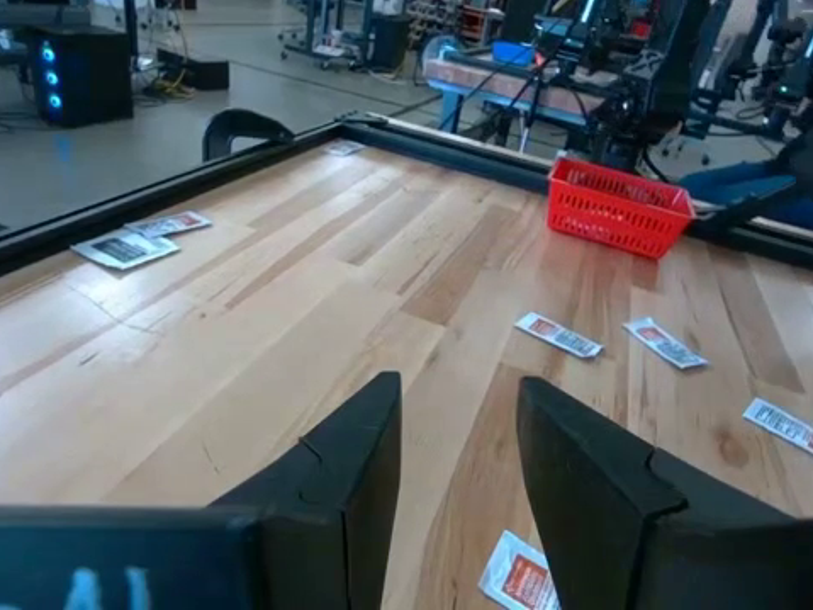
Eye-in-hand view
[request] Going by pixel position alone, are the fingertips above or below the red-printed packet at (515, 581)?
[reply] Above
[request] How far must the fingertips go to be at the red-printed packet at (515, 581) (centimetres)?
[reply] About 16.6 cm
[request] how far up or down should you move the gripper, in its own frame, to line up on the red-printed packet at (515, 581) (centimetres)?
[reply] Down by 13.8 cm
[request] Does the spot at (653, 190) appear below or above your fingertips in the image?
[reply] Above
